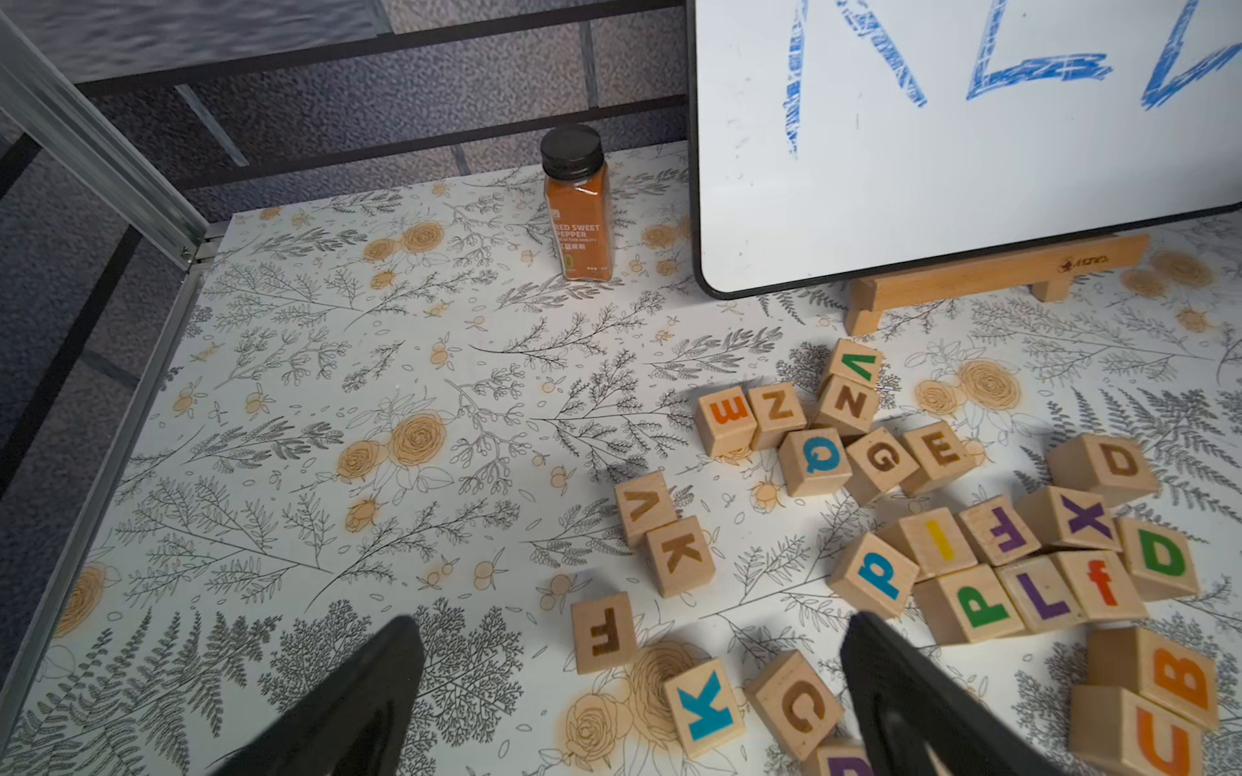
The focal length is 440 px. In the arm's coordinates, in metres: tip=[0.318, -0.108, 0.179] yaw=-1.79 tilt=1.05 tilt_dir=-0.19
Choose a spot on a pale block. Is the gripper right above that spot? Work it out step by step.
Pale block: pixel (696, 690)
Going straight down, the gripper lands at: (641, 668)
Error right in the picture: about 0.026 m
Error up in the picture: about -0.010 m
Picture right, in the arm's axes = (cos(yaw), sin(yaw)) = (cos(-1.79), sin(-1.79)) = (-0.217, -0.976)
Picture up, in the arm's axes = (-sin(yaw), cos(yaw)) = (0.976, -0.217)
Move = error right * picture right + error up * picture up = 0.026 * (-0.217, -0.976) + (-0.010) * (0.976, -0.217) = (-0.015, -0.023) m
New position = tip + move = (0.318, -0.108) + (-0.015, -0.023) = (0.303, -0.131) m
Distance to move = sqrt((-0.015)^2 + (-0.023)^2) = 0.027 m
Lined up (within 0.02 m)? 0.027 >= 0.02, so no
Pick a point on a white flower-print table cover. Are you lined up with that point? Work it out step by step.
White flower-print table cover: pixel (411, 402)
Going straight down, the gripper lands at: (641, 668)
Error right in the picture: about -0.169 m
Error up in the picture: about 0.159 m
Picture right, in the arm's axes = (cos(yaw), sin(yaw)) = (cos(-1.79), sin(-1.79)) = (-0.217, -0.976)
Picture up, in the arm's axes = (-sin(yaw), cos(yaw)) = (0.976, -0.217)
Move = error right * picture right + error up * picture up = -0.169 * (-0.217, -0.976) + 0.159 * (0.976, -0.217) = (0.192, 0.130) m
New position = tip + move = (0.318, -0.108) + (0.192, 0.130) = (0.510, 0.022) m
Distance to move = sqrt(0.192^2 + 0.130^2) = 0.232 m
Lined up (within 0.02 m)? 0.232 >= 0.02, so no
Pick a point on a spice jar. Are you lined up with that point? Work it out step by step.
Spice jar: pixel (579, 208)
Going straight down, the gripper lands at: (641, 668)
Error right in the picture: about -0.038 m
Error up in the picture: about 0.262 m
Picture right, in the arm's axes = (cos(yaw), sin(yaw)) = (cos(-1.79), sin(-1.79)) = (-0.217, -0.976)
Picture up, in the arm's axes = (-sin(yaw), cos(yaw)) = (0.976, -0.217)
Move = error right * picture right + error up * picture up = -0.038 * (-0.217, -0.976) + 0.262 * (0.976, -0.217) = (0.264, -0.020) m
New position = tip + move = (0.318, -0.108) + (0.264, -0.020) = (0.582, -0.128) m
Distance to move = sqrt(0.264^2 + (-0.020)^2) = 0.265 m
Lined up (within 0.02 m)? 0.265 >= 0.02, so no
